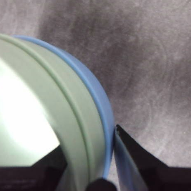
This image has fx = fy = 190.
Prompt: Please report how much more distance separates the camera from the surface at (x=79, y=41) than from the blue bowl at (x=101, y=99). Round it.
Response: Roughly 5 centimeters.

Prompt: Please report how much more distance separates the camera from the surface at (x=44, y=14) than from the surface at (x=10, y=81). Round it.
Response: Roughly 4 centimeters.

Prompt: Please report how much more distance separates the camera from the surface at (x=27, y=35) than from the surface at (x=142, y=49). Round it.
Response: Roughly 4 centimeters.

Prompt: Please report how much more distance separates the camera from the surface at (x=93, y=62) than from the surface at (x=178, y=86). Round it.
Response: Roughly 2 centimeters.

Prompt: Tell me the distance between the blue bowl at (x=101, y=99) and the surface at (x=178, y=86). Round it.
Response: It comes to 7 centimeters.

Prompt: Estimate, in the real 3D scene, the distance from the surface at (x=142, y=49) to the surface at (x=79, y=41). Round it.
Response: About 6 centimeters.

Prompt: If I drew a straight line from the surface at (x=44, y=14) to the surface at (x=93, y=62), how long would it be? Round it.
Response: Straight line: 7 centimeters.

